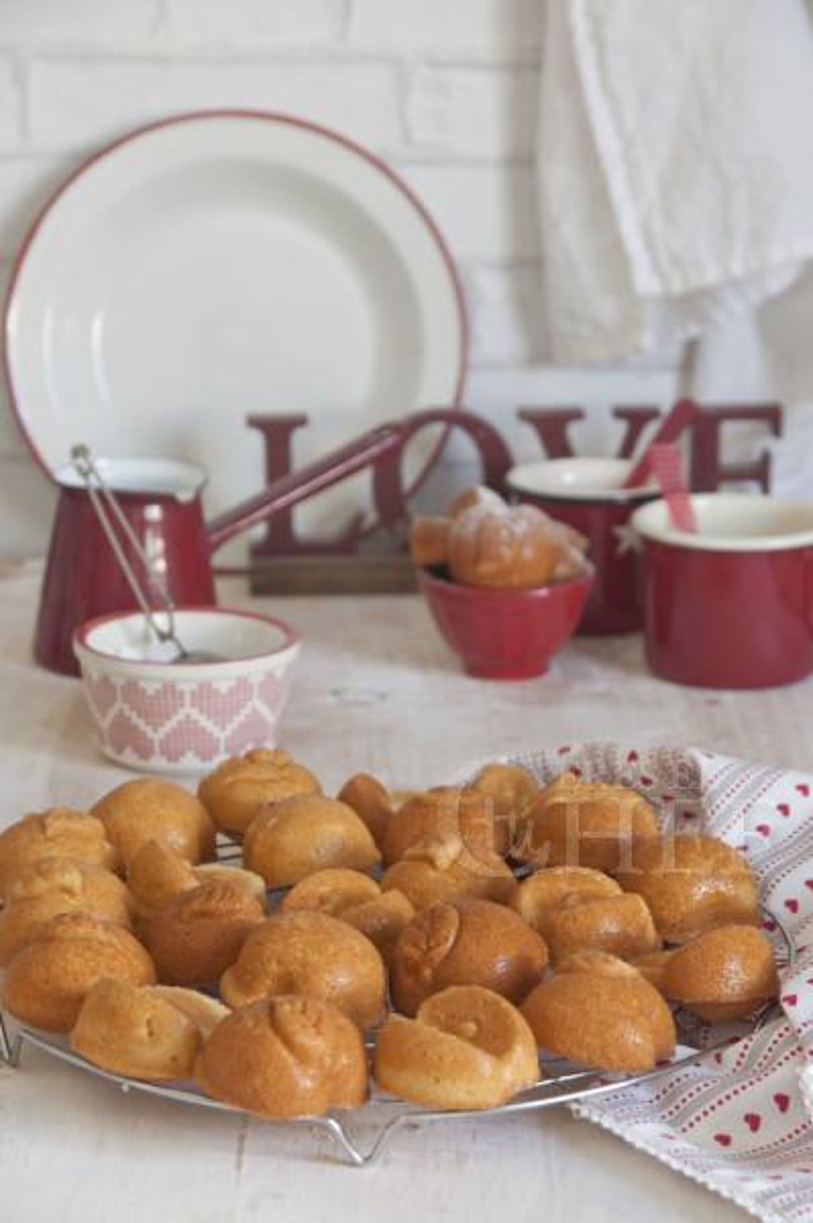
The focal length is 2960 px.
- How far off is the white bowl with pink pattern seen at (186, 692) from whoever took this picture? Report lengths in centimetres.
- 150.0 centimetres.
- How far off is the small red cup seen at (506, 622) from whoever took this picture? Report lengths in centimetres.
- 163.0 centimetres.
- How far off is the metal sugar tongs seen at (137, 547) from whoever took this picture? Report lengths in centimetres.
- 161.3 centimetres.
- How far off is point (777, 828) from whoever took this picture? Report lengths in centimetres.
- 130.1 centimetres.
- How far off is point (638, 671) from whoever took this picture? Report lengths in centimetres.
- 167.6 centimetres.
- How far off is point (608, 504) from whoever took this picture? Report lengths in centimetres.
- 171.9 centimetres.
